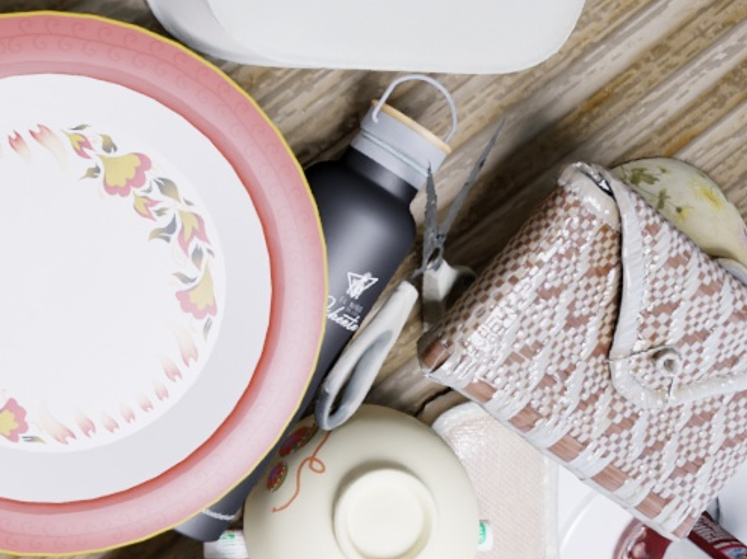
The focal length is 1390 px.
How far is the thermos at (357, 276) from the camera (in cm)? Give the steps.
Opposite edges: (399, 76), (219, 535)
Physical size across the line of sight ~ 22.6 cm
Apparent size = sqrt((399 - 219)**2 + (535 - 76)**2) = 493 px
Depth = focal length * physical size / apparent size = 1390 * 22.6 / 493 = 63.7 cm
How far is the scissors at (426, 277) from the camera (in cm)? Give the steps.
Opposite edges: (500, 123), (342, 424)
Physical size across the line of sight ~ 15.7 cm
Apparent size = sqrt((500 - 342)**2 + (424 - 123)**2) = 340 px
Depth = focal length * physical size / apparent size = 1390 * 15.7 / 340 = 64.2 cm
